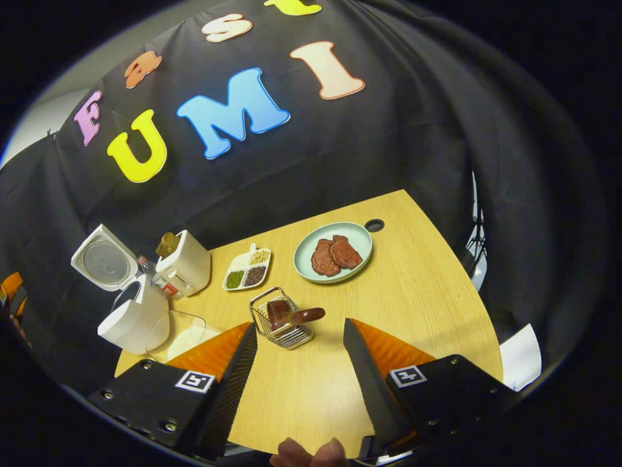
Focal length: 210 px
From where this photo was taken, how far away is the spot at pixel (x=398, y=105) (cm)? 50
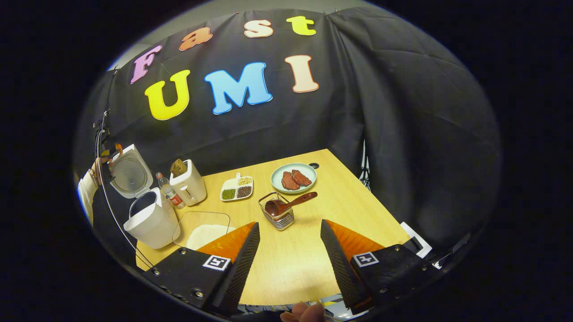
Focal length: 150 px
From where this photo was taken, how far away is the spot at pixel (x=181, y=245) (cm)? 35
